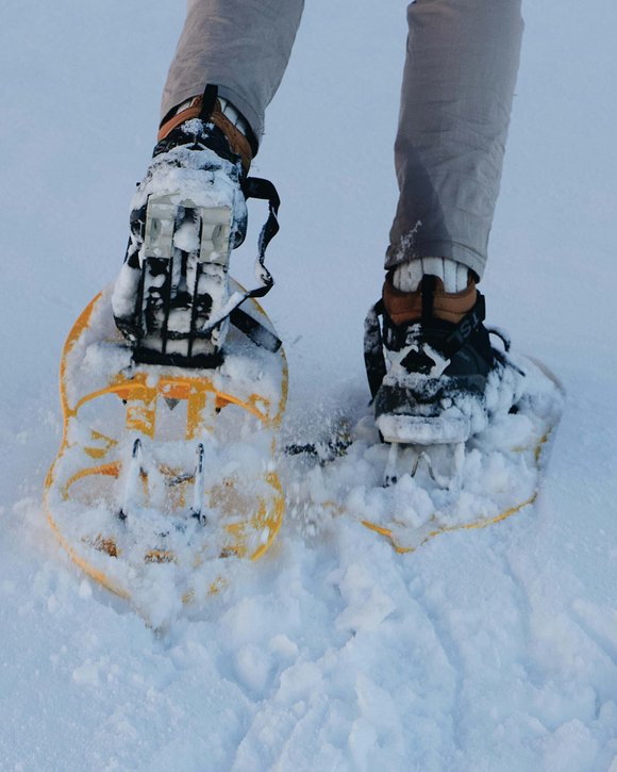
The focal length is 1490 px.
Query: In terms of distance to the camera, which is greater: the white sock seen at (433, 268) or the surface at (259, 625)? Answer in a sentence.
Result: It's the white sock seen at (433, 268).
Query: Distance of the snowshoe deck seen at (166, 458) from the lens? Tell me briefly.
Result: Roughly 1.4 metres.
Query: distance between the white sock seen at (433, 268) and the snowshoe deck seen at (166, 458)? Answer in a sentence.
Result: It's about 0.3 metres.
